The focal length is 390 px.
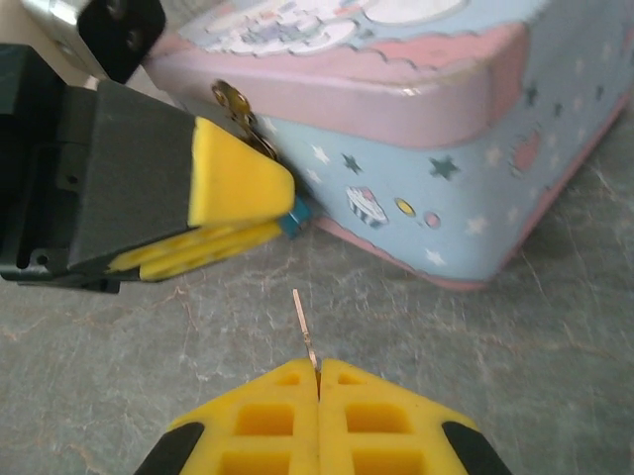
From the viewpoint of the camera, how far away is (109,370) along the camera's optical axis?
0.296 metres

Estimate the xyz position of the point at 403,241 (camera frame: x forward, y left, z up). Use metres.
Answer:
(0.133, -0.028, -0.003)

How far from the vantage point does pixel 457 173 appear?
0.098 metres

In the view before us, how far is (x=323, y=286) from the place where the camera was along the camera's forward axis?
0.697 feet

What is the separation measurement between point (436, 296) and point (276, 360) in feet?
0.307

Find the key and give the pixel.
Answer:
(301, 316)

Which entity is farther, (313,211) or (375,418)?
(313,211)

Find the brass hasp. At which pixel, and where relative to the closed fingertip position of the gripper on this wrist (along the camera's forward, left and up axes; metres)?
(233,99), offset (0.041, 0.031, 0.082)

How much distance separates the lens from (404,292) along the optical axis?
184 millimetres

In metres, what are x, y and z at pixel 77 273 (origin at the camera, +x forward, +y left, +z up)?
(0.116, 0.074, -0.012)

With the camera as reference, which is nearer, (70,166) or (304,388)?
(304,388)

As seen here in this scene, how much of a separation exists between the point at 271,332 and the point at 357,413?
0.507 ft

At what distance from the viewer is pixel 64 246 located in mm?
119

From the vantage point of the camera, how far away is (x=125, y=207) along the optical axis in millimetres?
113

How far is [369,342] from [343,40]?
132 mm

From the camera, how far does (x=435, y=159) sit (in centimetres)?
9.7

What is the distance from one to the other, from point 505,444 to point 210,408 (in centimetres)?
11.9

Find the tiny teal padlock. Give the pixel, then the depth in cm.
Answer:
(294, 217), 14.1 cm

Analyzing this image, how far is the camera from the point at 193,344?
253mm

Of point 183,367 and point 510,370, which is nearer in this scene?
point 510,370
